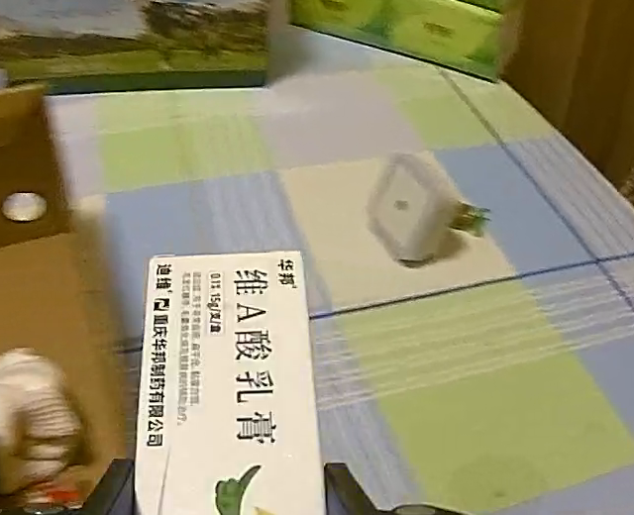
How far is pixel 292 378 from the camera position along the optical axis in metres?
0.15

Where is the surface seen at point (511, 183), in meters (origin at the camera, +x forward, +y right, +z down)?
(0.635, 0.172, -0.066)

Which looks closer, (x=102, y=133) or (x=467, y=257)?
(x=467, y=257)

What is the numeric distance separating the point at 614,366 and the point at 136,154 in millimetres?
429

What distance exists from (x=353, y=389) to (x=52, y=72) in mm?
461

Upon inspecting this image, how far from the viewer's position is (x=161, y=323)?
162 mm

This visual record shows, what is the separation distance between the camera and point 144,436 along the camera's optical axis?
0.467ft

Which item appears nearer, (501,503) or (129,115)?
(501,503)

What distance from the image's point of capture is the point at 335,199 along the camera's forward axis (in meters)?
0.60

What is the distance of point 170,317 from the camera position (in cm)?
16.3

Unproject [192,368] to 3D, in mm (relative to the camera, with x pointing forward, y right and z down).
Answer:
(154, -26, 24)

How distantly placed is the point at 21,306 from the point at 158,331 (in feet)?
1.18

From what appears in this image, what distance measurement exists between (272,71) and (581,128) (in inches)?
23.35

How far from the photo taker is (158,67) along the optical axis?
709 mm

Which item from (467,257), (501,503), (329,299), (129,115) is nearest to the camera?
(501,503)

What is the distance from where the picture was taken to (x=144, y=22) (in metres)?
0.68

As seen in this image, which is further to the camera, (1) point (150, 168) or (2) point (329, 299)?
(1) point (150, 168)

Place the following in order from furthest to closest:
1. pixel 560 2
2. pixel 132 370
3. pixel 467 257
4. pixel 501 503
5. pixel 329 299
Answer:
pixel 560 2, pixel 467 257, pixel 329 299, pixel 132 370, pixel 501 503

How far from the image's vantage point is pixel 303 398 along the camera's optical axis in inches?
5.91

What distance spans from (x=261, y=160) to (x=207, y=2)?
17.2 centimetres

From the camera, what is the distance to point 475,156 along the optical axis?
0.67 m

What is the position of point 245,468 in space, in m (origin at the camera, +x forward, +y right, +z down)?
(0.139, -0.014, 0.041)

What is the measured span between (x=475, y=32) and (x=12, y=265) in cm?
52.3
